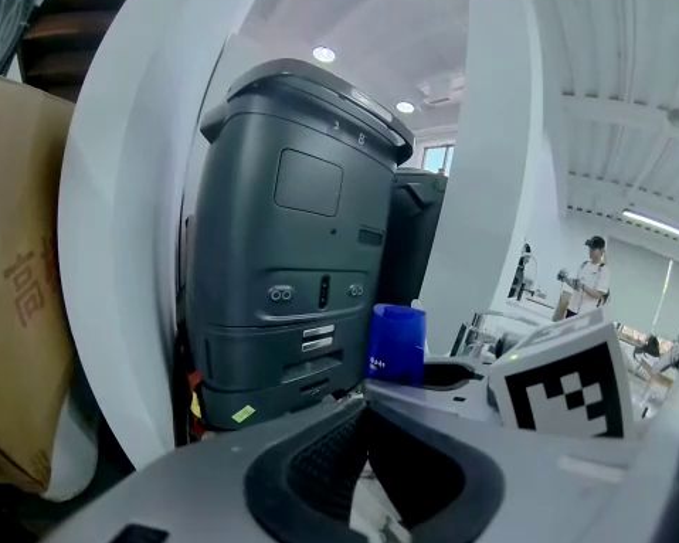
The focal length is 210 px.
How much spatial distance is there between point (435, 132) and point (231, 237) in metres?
7.368

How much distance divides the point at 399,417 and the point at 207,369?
0.544 m

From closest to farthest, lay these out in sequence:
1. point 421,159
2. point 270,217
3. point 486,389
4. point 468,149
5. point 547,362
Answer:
point 547,362 → point 486,389 → point 270,217 → point 468,149 → point 421,159

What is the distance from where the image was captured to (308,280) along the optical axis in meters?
0.511

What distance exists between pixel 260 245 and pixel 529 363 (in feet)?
1.473

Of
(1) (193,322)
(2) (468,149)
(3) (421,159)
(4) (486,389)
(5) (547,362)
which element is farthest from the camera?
(3) (421,159)

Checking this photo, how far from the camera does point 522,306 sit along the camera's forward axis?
1416mm

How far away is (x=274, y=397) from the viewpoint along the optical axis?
519 millimetres

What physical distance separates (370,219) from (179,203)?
3.414 ft

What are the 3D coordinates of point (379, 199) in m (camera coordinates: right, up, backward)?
(0.112, 0.211, -0.601)

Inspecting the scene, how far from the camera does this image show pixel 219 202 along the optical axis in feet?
1.339

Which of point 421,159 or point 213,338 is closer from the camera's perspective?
point 213,338

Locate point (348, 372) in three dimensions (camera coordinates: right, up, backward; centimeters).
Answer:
(2.6, -34.6, -68.4)

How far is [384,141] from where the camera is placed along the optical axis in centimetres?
55.7

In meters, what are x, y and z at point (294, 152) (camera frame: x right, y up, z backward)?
(-0.096, 0.248, -0.420)

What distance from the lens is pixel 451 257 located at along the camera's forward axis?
612 millimetres

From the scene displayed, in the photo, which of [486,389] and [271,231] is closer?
[486,389]

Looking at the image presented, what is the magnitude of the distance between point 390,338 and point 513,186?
0.588 metres

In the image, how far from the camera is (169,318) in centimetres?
76.0

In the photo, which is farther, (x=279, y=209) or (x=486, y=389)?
(x=279, y=209)

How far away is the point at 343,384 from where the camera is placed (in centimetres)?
68.6

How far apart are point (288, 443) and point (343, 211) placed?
1.679 ft

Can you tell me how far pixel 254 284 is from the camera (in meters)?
0.444
